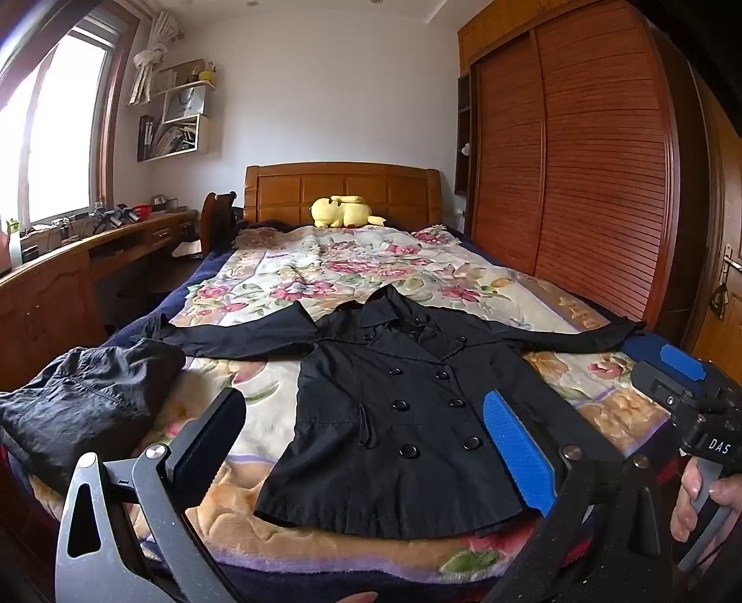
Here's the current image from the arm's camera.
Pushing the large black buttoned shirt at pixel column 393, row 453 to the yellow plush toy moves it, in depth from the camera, farther
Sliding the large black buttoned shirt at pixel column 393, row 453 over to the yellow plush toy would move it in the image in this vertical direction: up.
